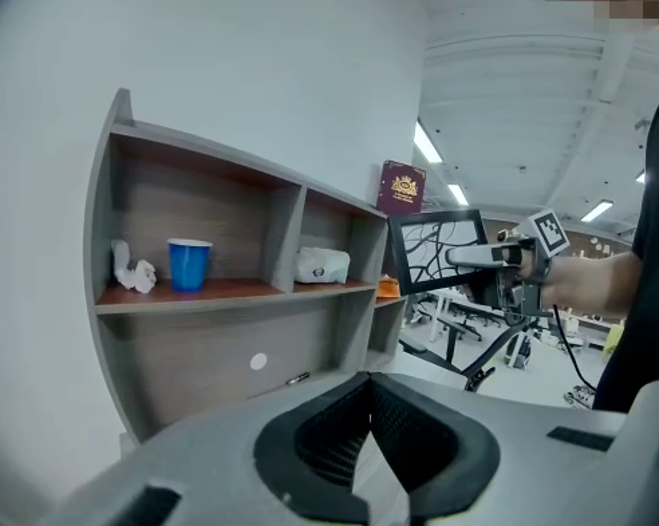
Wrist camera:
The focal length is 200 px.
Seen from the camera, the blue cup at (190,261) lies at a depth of 30 cm.
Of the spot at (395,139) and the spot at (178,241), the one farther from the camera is the spot at (395,139).
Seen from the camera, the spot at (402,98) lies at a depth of 75 cm.
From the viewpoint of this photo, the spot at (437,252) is 26 cm away.
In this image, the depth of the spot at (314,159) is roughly 53 cm.
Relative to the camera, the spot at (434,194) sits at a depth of 454 cm.
